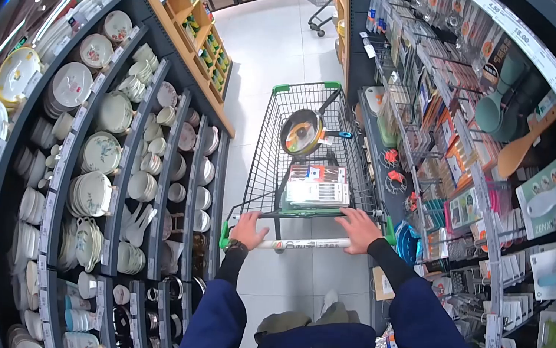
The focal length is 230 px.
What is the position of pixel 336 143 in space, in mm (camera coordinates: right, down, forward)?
(342, -185, 1311)

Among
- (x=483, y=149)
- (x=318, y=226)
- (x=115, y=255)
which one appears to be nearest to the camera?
(x=483, y=149)

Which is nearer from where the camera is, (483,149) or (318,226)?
(483,149)

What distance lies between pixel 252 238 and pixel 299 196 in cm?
55.7

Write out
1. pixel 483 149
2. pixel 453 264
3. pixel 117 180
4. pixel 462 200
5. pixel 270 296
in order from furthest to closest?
pixel 270 296 → pixel 117 180 → pixel 453 264 → pixel 462 200 → pixel 483 149

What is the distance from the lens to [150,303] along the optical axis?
3.038ft

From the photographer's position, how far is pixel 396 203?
1.144 metres

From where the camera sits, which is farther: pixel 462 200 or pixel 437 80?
pixel 462 200

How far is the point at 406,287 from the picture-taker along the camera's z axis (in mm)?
345

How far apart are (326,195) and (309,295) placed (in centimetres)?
78.8

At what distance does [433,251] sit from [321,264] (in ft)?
2.932

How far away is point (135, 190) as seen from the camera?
42.62 inches

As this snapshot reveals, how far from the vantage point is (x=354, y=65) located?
1.379m

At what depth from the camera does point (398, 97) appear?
0.943 meters

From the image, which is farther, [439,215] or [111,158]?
[111,158]

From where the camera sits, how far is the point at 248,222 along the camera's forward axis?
2.229ft

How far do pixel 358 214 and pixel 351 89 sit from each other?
1.266 m

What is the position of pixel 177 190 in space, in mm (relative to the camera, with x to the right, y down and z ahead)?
(-667, 93, 1412)

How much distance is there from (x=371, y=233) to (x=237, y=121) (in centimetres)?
195.7

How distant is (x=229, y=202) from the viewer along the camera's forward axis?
1863 millimetres

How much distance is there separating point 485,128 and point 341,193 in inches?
32.56

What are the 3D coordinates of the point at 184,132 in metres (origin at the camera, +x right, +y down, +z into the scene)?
(-0.686, -0.315, 1.566)

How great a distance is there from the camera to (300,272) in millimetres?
1475
